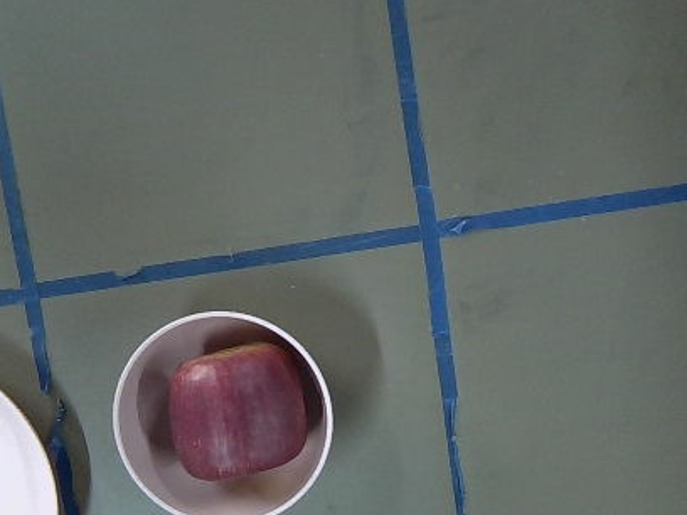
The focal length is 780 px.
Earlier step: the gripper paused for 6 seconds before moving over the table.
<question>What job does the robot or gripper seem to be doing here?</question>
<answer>It seems to be putting a red, apple-like item into a round container or taking it out.</answer>
<question>Depth to pixel 147,32, please.</question>
<answer>46.1 cm.</answer>
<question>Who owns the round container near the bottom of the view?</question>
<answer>I can't tell from the photo who owns it.</answer>
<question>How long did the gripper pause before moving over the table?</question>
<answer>It paused for 6 seconds.</answer>
<question>What depth would a depth sensor at the camera report for pixel 322,196?</question>
<answer>46.0 cm.</answer>
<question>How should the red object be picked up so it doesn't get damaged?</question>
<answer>Grip it gently around its sides.</answer>
<question>depth from camera for the bowl near 132,435</question>
<answer>43.3 cm.</answer>
